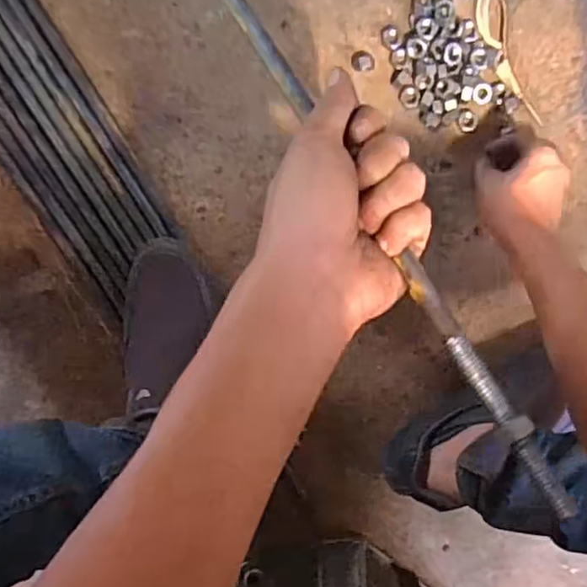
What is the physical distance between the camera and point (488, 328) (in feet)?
2.087

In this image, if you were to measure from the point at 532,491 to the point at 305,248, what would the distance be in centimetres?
33.0

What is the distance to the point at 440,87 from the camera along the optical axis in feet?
2.024

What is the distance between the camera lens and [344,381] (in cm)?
65.0

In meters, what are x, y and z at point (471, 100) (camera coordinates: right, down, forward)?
(0.179, -0.187, 0.619)

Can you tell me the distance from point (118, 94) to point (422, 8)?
1.002 ft

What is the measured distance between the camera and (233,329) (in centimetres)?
28.4

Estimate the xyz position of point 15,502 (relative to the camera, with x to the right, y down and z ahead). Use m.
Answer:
(-0.173, 0.135, 0.411)

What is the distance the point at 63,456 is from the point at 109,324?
211 mm

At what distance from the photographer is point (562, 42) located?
603mm

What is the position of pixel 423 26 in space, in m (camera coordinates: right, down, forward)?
(0.129, -0.253, 0.617)

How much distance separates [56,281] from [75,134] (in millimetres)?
143

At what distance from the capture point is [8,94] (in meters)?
0.646

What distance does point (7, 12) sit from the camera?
647mm

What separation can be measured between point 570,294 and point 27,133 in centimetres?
51.7

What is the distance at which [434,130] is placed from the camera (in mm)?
626

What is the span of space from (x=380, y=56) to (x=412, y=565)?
0.526 m

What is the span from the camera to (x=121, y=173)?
0.648 m

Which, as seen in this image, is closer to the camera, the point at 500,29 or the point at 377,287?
the point at 377,287

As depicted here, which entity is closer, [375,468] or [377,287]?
[377,287]

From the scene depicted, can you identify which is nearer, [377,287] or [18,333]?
[377,287]
